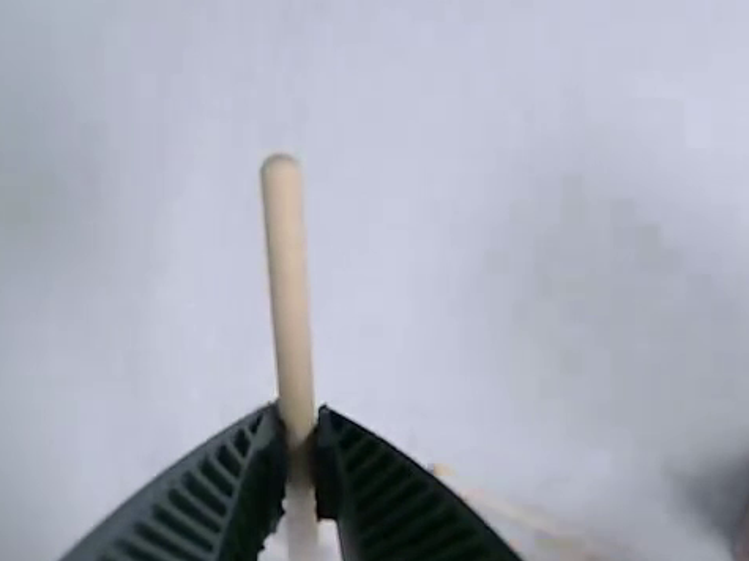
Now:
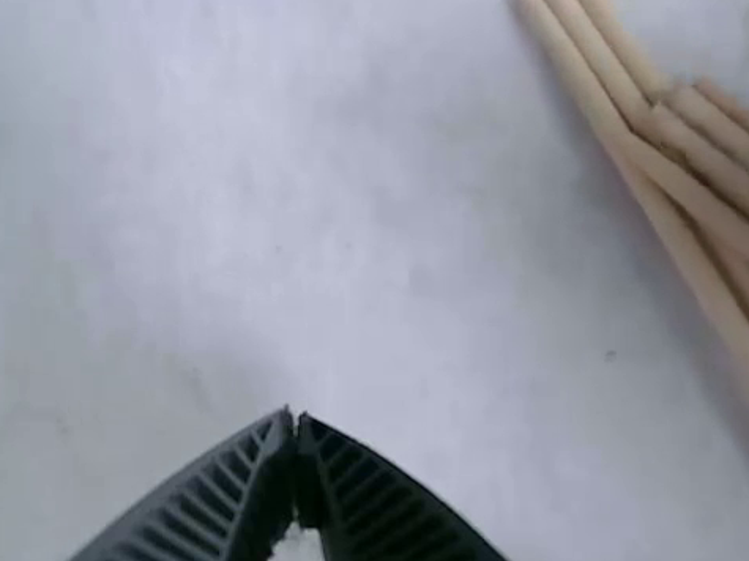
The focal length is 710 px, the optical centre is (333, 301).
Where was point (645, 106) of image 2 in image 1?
out of view
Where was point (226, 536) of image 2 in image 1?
on the gripper
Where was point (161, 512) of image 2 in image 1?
on the gripper
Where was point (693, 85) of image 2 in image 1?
out of view
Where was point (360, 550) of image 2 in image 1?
on the gripper
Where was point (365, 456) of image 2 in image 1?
on the gripper
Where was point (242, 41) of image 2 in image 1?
hidden
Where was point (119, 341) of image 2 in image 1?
out of view
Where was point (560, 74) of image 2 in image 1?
out of view
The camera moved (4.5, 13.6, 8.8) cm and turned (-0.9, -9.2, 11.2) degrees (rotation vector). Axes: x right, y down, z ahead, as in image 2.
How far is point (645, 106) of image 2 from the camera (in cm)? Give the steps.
Match in image 1: out of view, so can't triangulate
Estimated depth ≈ 14.8 cm
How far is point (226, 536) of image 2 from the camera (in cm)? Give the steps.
Match in image 1: it moves with the camera, so can't triangulate
Estimated depth ≈ 9.8 cm
